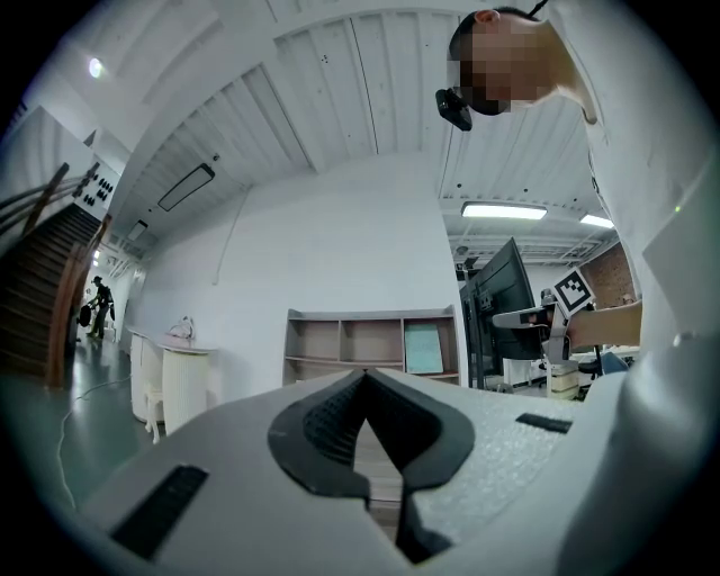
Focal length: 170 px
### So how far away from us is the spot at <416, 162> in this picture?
1344 mm

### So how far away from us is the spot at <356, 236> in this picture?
1150 mm

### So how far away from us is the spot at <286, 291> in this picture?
1116 mm

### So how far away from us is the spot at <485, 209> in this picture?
1529 mm

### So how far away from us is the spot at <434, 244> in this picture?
1028 mm

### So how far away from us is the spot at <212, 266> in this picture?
1401 mm

